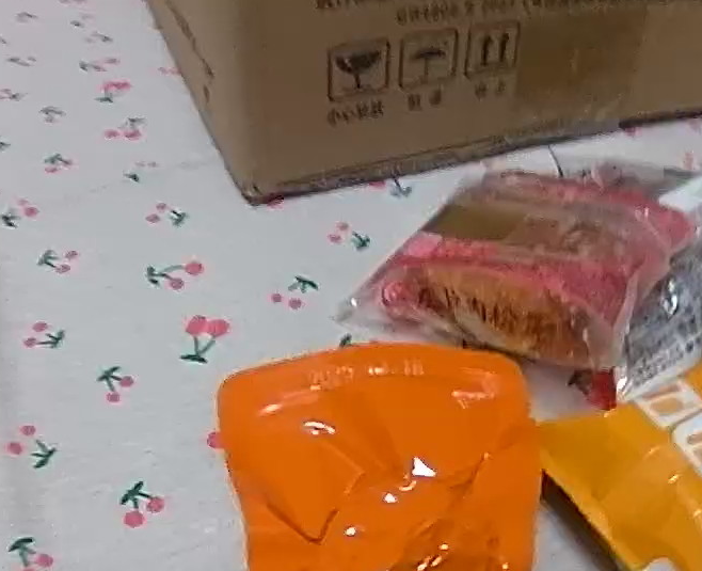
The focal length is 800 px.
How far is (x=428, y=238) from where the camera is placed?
0.720 ft

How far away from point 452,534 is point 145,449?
0.271 ft

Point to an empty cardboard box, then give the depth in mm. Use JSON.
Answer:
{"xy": [473, 45], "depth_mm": 250}

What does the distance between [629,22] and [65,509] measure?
24.5 cm

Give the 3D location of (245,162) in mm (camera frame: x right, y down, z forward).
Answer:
(-33, -39, 250)

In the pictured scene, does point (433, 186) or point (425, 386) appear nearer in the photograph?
point (425, 386)

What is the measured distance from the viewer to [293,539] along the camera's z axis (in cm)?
16.4

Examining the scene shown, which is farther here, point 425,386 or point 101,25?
point 101,25

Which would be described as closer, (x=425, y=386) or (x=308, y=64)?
(x=425, y=386)

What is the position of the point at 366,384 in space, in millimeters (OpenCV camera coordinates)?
(4, 23, 184)

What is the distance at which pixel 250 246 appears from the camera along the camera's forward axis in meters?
0.248

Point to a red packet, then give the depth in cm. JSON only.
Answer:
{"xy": [526, 269], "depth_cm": 18.8}

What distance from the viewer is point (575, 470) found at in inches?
6.56

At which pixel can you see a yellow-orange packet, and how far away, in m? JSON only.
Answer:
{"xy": [686, 482], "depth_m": 0.157}

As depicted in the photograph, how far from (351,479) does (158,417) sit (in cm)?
6.1

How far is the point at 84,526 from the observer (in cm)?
17.5

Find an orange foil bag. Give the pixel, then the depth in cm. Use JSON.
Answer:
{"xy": [387, 546], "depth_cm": 15.0}

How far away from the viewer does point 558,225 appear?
0.203m

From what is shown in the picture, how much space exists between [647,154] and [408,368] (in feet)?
0.552

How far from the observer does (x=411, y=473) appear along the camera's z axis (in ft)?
0.541

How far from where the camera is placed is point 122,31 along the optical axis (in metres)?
0.362
